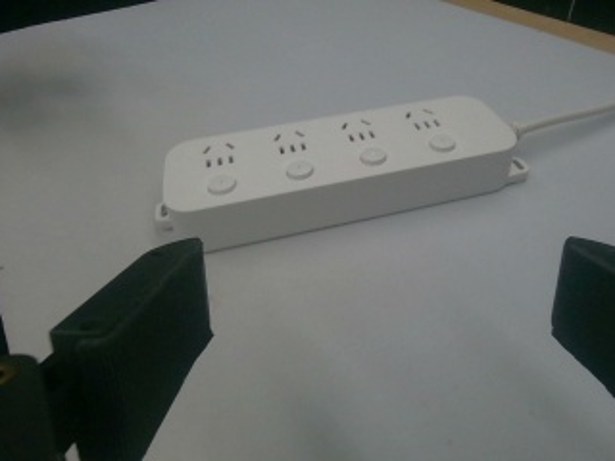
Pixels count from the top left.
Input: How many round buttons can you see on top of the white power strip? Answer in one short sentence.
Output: There are four round buttons on it.
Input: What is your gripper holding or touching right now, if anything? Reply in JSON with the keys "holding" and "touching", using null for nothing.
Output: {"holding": null, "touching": null}
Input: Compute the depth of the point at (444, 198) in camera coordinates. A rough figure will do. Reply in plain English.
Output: Along the camera's viewing axis, the point at (444, 198) is 242 millimeters out.
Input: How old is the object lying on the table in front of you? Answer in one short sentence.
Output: I can't tell its age from the photo.
